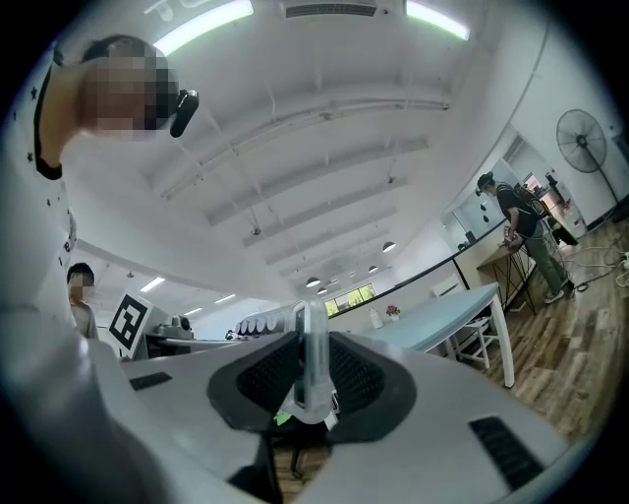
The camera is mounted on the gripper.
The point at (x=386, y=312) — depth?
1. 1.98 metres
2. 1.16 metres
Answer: 2.
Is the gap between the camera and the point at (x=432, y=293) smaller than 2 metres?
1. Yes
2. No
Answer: 1.
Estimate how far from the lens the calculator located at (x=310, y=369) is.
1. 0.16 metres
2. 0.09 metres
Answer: 2.
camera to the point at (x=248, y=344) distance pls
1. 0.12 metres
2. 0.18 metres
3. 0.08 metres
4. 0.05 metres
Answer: 3.
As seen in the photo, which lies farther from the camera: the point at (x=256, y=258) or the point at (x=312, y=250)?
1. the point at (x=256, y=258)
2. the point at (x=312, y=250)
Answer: 2.
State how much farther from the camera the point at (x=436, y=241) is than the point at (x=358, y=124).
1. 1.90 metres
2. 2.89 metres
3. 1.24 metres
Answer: 1.
